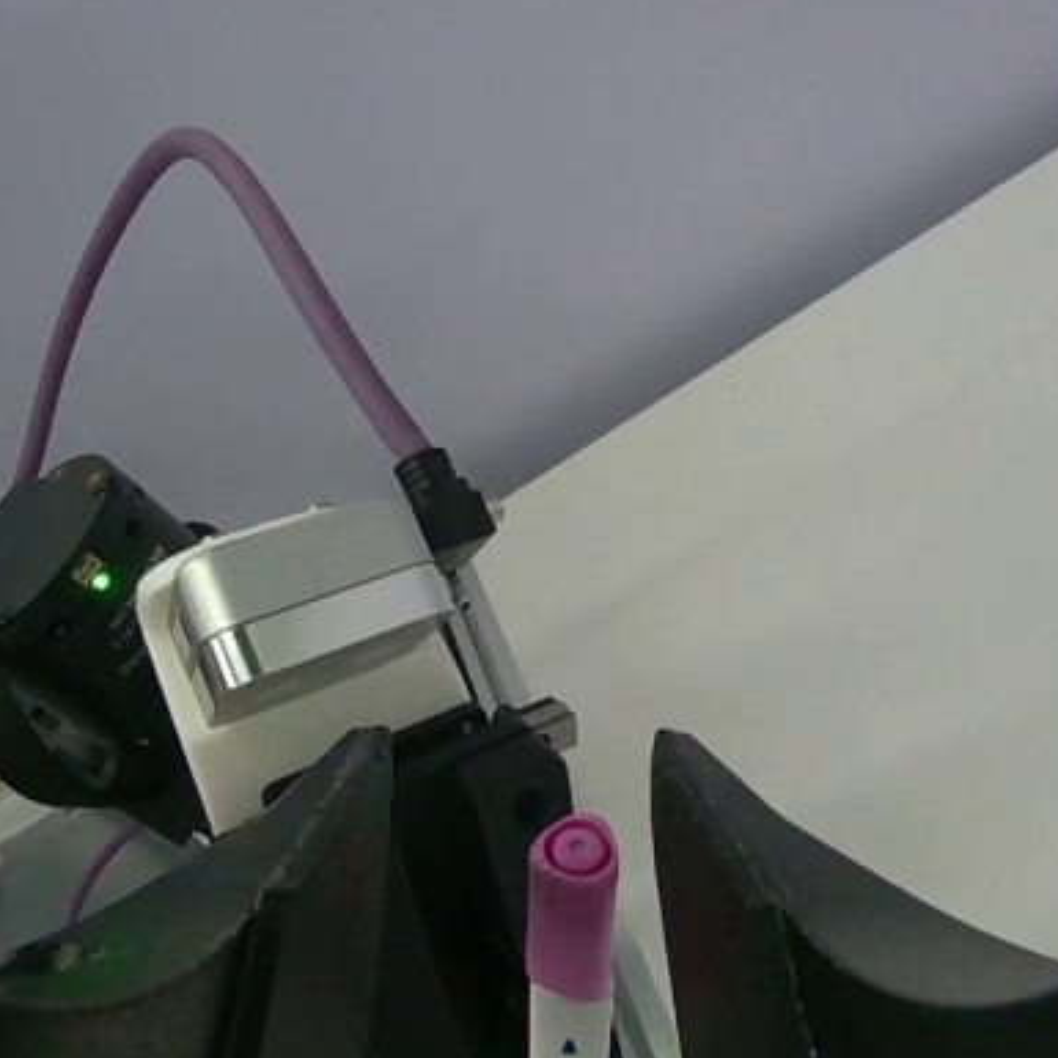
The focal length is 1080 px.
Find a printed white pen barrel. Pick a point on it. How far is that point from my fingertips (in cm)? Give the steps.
Where the fingertips would meet: pixel (520, 754), depth ≈ 14.9 cm
Printed white pen barrel: pixel (572, 861), depth ≈ 14.3 cm
Ahead = object depth − fingertip depth = 14.3 − 14.9 = -0.6 cm
Right of the fingertips ≈ 0.7 cm
Down from the fingertips ≈ 1.3 cm
Distance = √(ahead² + right² + down²) = √((-0.6)² + 0.7² + 1.3²) = 1.6 cm
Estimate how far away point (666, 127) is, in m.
0.649
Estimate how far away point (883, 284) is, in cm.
69.8
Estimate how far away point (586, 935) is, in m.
0.149
